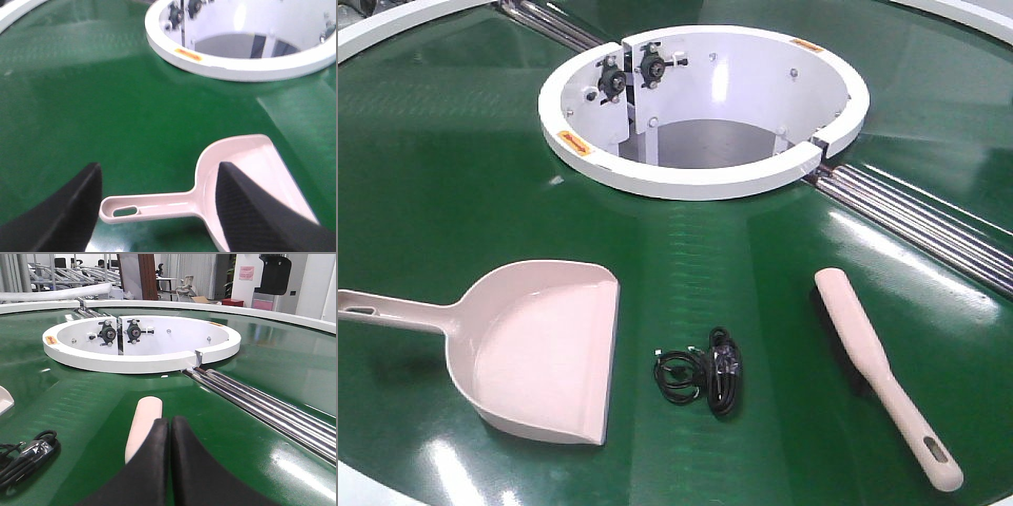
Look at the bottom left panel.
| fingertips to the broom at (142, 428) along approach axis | 179 mm |
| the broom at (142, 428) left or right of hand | Left |
